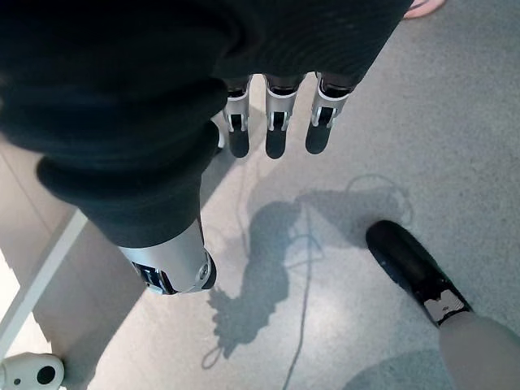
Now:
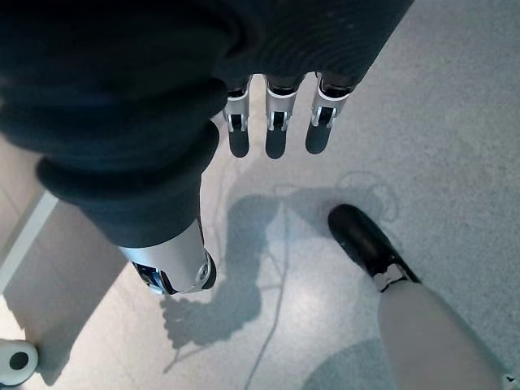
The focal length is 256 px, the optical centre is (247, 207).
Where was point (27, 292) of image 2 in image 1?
[54, 304]
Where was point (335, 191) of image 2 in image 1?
[371, 206]
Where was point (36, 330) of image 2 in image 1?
[62, 343]
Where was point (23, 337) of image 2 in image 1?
[50, 351]
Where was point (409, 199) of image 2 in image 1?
[456, 215]
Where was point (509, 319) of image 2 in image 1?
out of view
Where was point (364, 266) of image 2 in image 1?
[408, 289]
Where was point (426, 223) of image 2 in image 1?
[475, 242]
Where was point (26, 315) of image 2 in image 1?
[53, 327]
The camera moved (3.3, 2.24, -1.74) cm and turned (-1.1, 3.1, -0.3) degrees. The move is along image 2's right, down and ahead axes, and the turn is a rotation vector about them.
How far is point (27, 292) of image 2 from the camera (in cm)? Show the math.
Same point in image 1: (54, 304)
Lens distortion: small
Without the rotation = (54, 304) rotated by (1.1, -3.1, 0.3) degrees = (32, 301)
Disparity in y = 301 - 292 = 9 px, too small to triangulate
Depth ≈ 79.2 cm
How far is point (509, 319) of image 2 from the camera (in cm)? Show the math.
Same point in image 1: out of view, so can't triangulate
Depth ≈ 41.5 cm
